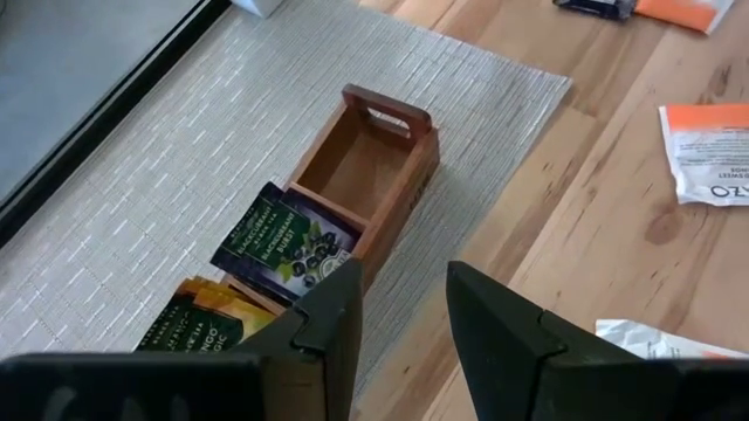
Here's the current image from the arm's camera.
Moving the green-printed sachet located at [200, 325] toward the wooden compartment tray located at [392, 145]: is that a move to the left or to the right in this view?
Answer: right
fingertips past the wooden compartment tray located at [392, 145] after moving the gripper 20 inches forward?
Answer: Yes.
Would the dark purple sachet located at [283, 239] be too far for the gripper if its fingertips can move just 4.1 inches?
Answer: Yes.
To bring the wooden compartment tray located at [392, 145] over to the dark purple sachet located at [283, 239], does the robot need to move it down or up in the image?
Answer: down
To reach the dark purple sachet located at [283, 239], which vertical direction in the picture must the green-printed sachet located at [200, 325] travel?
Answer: up
